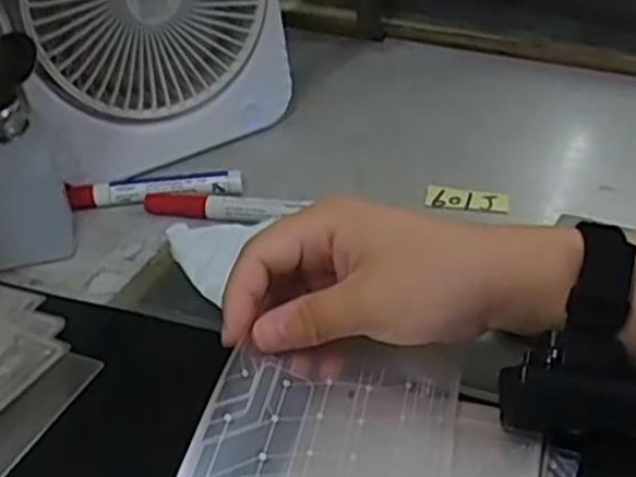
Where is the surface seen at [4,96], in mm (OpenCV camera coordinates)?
(-180, -82, 482)

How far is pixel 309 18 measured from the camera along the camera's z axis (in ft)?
2.87

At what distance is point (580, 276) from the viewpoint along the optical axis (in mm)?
354

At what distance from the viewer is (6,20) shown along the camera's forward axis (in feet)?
1.67

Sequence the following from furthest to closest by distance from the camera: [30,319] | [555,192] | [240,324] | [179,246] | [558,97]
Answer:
[558,97], [555,192], [179,246], [30,319], [240,324]

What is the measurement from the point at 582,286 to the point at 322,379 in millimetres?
126

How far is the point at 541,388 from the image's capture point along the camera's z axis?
0.35m

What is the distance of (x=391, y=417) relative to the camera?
0.37 m

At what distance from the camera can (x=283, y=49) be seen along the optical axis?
61.3cm

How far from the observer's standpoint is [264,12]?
0.59 m

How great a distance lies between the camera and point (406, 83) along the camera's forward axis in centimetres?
69.9

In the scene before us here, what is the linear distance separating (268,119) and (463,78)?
188 millimetres

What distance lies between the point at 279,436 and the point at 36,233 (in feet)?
0.80

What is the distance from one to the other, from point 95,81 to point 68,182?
0.07 metres

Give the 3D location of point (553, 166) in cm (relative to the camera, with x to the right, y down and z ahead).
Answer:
(17.7, -5.4, 59.0)

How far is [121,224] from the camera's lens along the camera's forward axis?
1.806 ft

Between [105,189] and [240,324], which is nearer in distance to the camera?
[240,324]

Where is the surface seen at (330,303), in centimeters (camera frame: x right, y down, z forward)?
(0.6, 2.9, 35.9)

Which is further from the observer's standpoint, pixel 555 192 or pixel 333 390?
pixel 555 192

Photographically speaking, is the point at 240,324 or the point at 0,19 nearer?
the point at 240,324

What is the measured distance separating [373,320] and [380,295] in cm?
1.2

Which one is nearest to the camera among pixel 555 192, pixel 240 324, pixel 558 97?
pixel 240 324

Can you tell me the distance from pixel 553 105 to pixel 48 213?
15.98 inches
